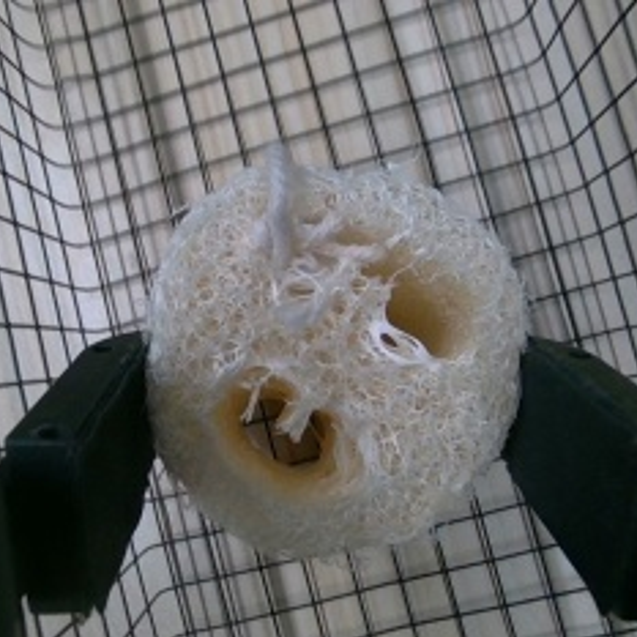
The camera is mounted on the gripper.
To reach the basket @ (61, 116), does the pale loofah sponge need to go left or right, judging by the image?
Left.

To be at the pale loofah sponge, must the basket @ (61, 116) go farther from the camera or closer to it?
Closer.

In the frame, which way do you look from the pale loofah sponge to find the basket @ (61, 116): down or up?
Up.

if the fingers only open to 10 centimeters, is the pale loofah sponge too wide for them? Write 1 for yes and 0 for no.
0

